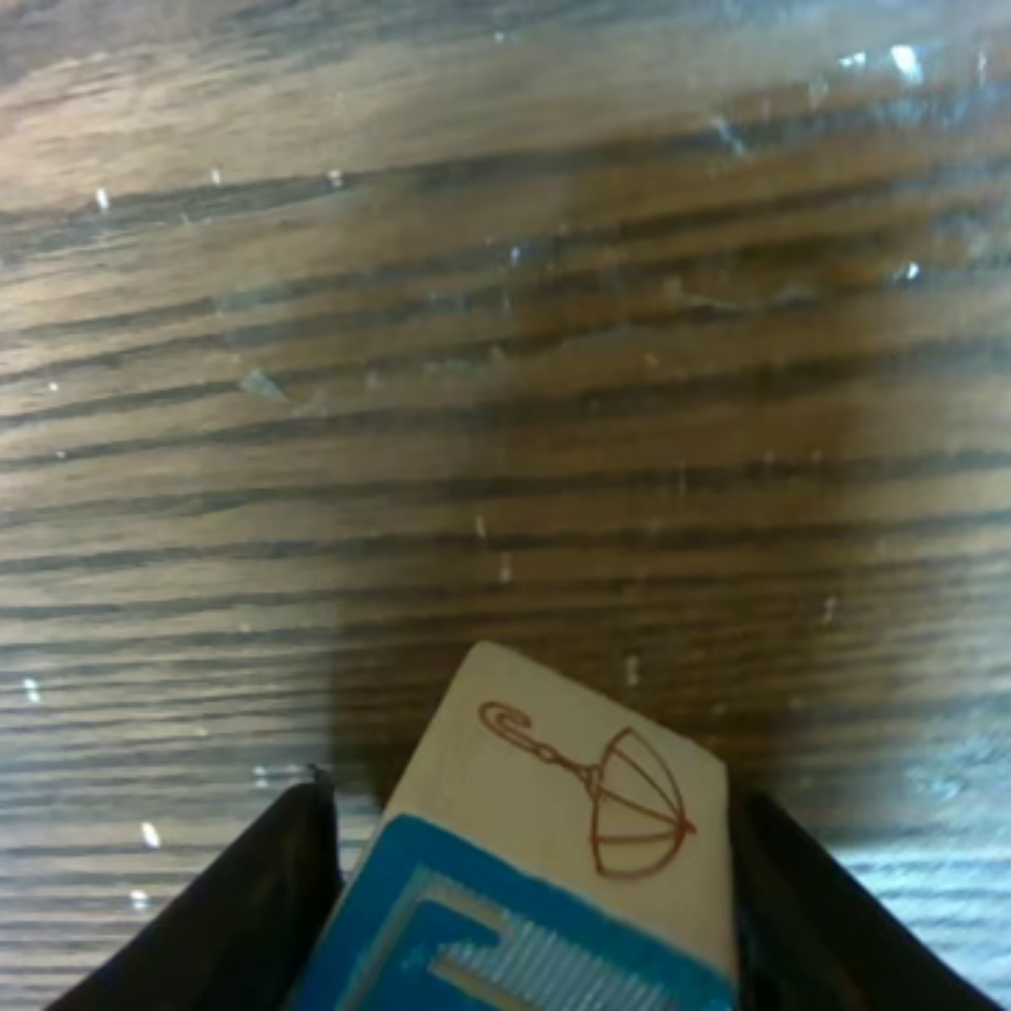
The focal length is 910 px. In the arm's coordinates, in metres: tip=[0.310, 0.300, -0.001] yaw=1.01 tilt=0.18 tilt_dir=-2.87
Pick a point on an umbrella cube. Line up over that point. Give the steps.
Umbrella cube: pixel (577, 773)
Where the gripper would land: (551, 836)
Gap right in the image: about 0.003 m
Gap up in the image: about 0.012 m
Image right, in the arm's axes = (cos(yaw), sin(yaw)) = (cos(1.01), sin(1.01)) = (0.532, 0.847)
Image up, in the arm's axes = (-sin(yaw), cos(yaw)) = (-0.847, 0.532)
Move = gap right * image right + gap up * image up = 0.003 * (0.532, 0.847) + 0.012 * (-0.847, 0.532) = (-0.009, 0.009) m
New position = tip + move = (0.310, 0.300) + (-0.009, 0.009) = (0.301, 0.309) m
Length of the move = sqrt((-0.009)^2 + 0.009^2) = 0.013 m
Lined up before moving (within 0.02 m)? 0.013 < 0.02, so yes
